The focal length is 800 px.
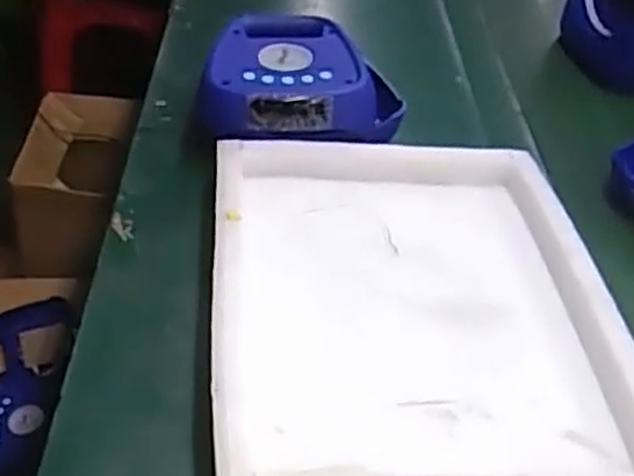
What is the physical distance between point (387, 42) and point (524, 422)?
23.58 inches

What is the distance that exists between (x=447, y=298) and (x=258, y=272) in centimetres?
15.0

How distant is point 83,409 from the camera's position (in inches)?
20.39

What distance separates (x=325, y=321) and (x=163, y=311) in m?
0.120

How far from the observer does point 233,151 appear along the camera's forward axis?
69.6 cm

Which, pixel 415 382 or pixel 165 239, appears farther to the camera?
pixel 165 239

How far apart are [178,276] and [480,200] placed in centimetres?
27.9

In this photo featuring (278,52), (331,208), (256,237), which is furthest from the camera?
(278,52)

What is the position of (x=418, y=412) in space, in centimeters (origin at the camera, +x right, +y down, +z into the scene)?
(6.6, 11.5, 53.9)

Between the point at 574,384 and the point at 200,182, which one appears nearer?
the point at 574,384

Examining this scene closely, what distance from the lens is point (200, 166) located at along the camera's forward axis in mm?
713

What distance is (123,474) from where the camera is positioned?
19.17 inches

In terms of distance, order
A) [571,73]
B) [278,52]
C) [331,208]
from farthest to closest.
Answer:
[571,73], [278,52], [331,208]

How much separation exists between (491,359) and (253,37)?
397mm

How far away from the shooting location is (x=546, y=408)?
0.562 meters

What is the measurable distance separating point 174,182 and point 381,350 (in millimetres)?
247

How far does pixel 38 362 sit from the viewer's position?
1.296m

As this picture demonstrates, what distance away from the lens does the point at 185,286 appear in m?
0.603

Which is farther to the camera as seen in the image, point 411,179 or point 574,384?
point 411,179

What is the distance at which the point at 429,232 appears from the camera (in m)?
0.687

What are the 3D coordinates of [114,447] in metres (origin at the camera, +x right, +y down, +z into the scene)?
(-0.127, 0.131, 0.500)

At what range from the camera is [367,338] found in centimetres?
58.2

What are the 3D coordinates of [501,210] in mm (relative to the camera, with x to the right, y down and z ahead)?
(159, -24, 709)
